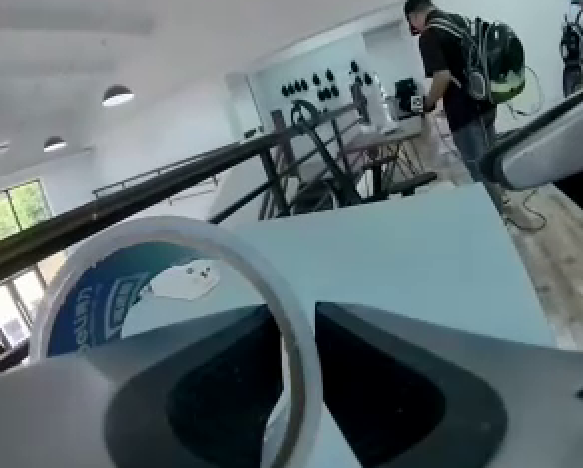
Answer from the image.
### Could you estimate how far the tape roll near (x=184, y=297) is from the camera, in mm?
I'd say 690 millimeters.

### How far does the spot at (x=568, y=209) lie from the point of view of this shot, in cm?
Close to 164.5 centimeters.

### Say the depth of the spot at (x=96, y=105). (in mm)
Maybe 5476 millimeters.

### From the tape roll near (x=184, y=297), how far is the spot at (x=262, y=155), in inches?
Best guess: 39.1 inches.

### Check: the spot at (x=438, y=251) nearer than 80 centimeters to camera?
Yes

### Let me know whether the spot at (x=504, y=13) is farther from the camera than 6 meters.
No

